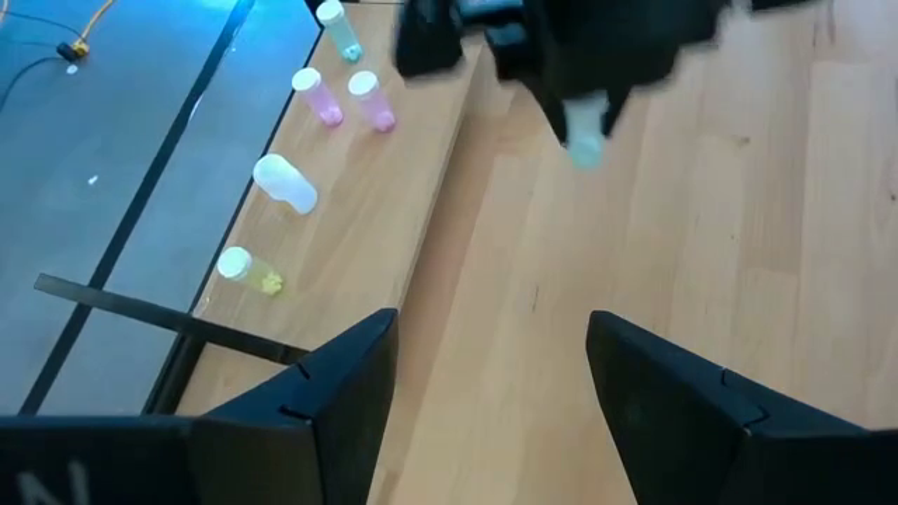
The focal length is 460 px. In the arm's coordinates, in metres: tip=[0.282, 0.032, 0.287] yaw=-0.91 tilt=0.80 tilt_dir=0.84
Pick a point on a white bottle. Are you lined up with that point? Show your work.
White bottle: at (278, 177)
Going straight down, the gripper lands at: (530, 428)
Offset right in the image ≈ -0.200 m
Offset up in the image ≈ 0.199 m
Image right, in the arm's axes = (cos(yaw), sin(yaw)) = (cos(-0.91), sin(-0.91)) = (0.614, -0.790)
Image up, in the arm's axes = (-sin(yaw), cos(yaw)) = (0.790, 0.614)
Move = offset right × image right + offset up × image up = -0.200 × (0.614, -0.790) + 0.199 × (0.790, 0.614) = (0.034, 0.280) m
Goal = tip + move = (0.282, 0.032) + (0.034, 0.280) = (0.316, 0.312) m
Distance to move = √(0.034² + 0.280²) = 0.282 m
Lined up (within 0.02 m)? 0.282 ≥ 0.02, so no
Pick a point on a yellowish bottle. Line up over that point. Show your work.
Yellowish bottle: at (242, 268)
Going straight down, the gripper lands at: (530, 428)
Offset right in the image ≈ -0.219 m
Offset up in the image ≈ 0.116 m
Image right, in the arm's axes = (cos(yaw), sin(yaw)) = (cos(-0.91), sin(-0.91)) = (0.614, -0.790)
Image up, in the arm's axes = (-sin(yaw), cos(yaw)) = (0.790, 0.614)
Move = offset right × image right + offset up × image up = -0.219 × (0.614, -0.790) + 0.116 × (0.790, 0.614) = (-0.043, 0.244) m
Goal = tip + move = (0.282, 0.032) + (-0.043, 0.244) = (0.239, 0.276) m
Distance to move = √((-0.043)² + 0.244²) = 0.248 m
Lined up to begin with (within 0.02 m)? 0.248 ≥ 0.02, so no
